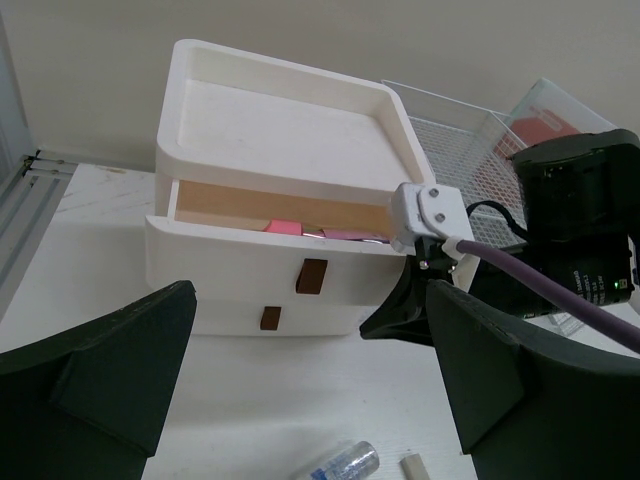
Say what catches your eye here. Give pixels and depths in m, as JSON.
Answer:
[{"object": "white drawer box", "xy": [280, 130], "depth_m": 0.413}, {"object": "top drawer", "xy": [270, 215], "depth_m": 0.379}]

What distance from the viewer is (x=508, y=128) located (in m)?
0.684

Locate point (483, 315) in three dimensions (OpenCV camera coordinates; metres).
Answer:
(0.042, 0.018, 0.102)

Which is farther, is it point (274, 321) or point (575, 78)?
point (575, 78)

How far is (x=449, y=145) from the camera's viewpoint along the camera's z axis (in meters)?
0.728

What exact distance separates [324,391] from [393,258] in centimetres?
23.1

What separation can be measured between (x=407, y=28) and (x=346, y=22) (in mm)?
96

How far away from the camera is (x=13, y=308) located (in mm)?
443

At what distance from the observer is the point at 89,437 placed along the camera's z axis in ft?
0.275

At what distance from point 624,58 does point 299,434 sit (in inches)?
32.04

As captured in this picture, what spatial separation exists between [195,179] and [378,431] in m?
0.357

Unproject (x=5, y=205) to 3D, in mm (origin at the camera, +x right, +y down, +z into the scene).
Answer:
(-460, -58, 561)

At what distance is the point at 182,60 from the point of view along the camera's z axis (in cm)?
40.0

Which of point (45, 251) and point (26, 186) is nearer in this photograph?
point (45, 251)

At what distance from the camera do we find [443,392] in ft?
1.754

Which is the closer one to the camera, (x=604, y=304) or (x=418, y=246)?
(x=418, y=246)

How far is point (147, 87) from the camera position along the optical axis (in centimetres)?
61.4

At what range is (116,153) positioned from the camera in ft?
2.262
